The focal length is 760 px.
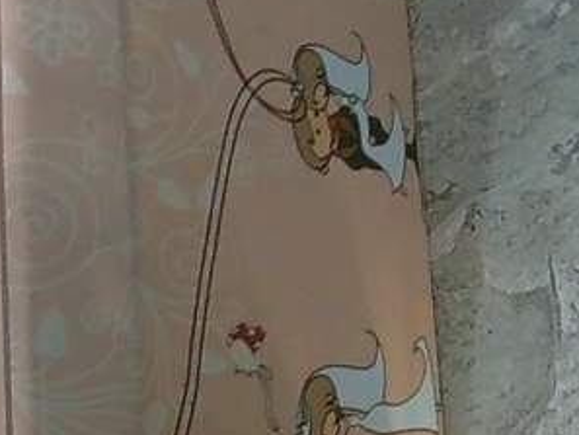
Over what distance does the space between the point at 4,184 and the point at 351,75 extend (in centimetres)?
6.7

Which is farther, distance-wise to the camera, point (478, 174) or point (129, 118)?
point (478, 174)

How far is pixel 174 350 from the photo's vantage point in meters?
0.093

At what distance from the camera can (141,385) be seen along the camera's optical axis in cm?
8.7

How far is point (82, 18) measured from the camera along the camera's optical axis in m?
0.091

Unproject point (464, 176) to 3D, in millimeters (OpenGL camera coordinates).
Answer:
(31, 7, -142)

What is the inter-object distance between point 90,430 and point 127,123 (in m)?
0.037

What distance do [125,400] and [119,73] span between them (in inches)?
1.55

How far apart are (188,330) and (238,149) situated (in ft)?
0.089

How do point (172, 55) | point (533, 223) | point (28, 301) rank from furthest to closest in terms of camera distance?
point (533, 223), point (172, 55), point (28, 301)

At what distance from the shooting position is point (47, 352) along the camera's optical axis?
8.0 centimetres

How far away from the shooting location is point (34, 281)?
8.1 cm

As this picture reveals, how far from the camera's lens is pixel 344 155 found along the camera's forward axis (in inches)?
4.96

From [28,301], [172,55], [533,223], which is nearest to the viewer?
[28,301]

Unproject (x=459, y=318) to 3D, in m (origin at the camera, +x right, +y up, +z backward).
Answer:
(0.031, -0.019, -0.140)

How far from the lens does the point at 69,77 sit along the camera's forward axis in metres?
0.088

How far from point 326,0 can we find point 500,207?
0.046 m

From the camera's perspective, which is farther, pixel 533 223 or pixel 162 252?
pixel 533 223

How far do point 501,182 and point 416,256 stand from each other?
19 millimetres

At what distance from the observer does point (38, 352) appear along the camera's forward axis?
0.079 metres

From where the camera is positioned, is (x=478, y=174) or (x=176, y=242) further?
(x=478, y=174)

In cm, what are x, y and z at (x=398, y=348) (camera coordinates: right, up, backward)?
(1.8, -2.2, -13.0)

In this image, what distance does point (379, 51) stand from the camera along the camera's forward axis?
14.0 cm
